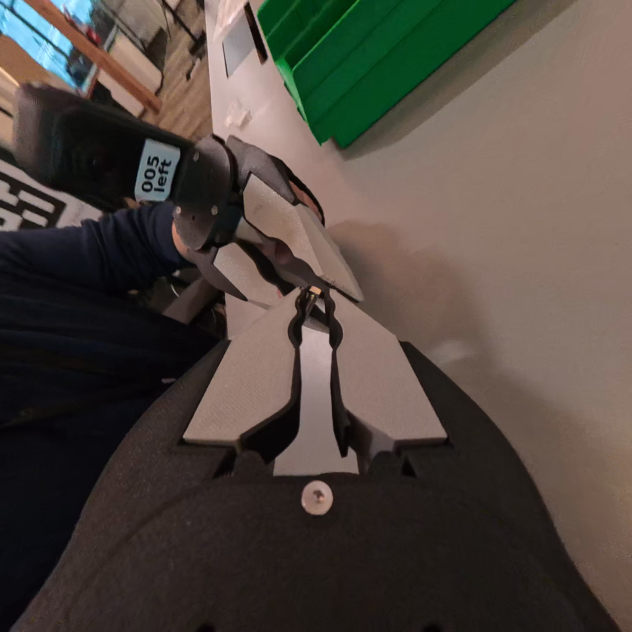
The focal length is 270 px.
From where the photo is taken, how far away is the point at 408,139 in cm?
27.3

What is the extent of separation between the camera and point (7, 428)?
241 millimetres

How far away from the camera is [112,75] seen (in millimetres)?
3451

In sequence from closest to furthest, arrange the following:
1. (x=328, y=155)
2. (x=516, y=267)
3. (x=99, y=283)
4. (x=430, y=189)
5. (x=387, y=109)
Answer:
(x=516, y=267), (x=430, y=189), (x=387, y=109), (x=328, y=155), (x=99, y=283)

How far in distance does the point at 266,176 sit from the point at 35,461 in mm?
326

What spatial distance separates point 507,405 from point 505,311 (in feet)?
0.203

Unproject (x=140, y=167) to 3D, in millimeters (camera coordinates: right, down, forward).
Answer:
(-107, -90, 162)

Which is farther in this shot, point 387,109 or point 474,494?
point 387,109

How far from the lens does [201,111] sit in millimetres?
2996

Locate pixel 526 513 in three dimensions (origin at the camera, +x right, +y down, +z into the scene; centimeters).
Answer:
(4.1, 3.8, 5.1)

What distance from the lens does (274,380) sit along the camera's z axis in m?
0.079

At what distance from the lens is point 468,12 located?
0.249 meters

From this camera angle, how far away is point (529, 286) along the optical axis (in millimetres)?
178

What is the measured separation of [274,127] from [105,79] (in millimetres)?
5188

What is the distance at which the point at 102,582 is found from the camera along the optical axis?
0.131 feet

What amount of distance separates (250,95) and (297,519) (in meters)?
0.693

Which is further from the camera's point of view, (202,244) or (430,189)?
(430,189)
